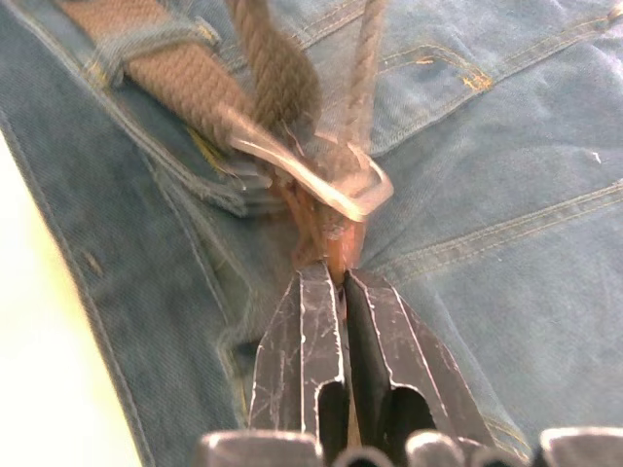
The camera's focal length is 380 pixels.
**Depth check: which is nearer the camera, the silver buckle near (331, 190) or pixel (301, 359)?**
Looks like pixel (301, 359).

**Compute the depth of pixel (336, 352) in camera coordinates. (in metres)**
Pixel (336, 352) sits about 0.064 metres away.

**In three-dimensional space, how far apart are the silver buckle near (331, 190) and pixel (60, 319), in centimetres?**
They're about 9.4 centimetres apart.

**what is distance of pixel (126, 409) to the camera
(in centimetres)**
Roughly 11.8 centimetres from the viewpoint.

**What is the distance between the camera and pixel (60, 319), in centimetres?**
It's roughly 12.0 centimetres from the lens.

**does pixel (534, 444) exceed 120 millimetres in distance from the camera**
yes

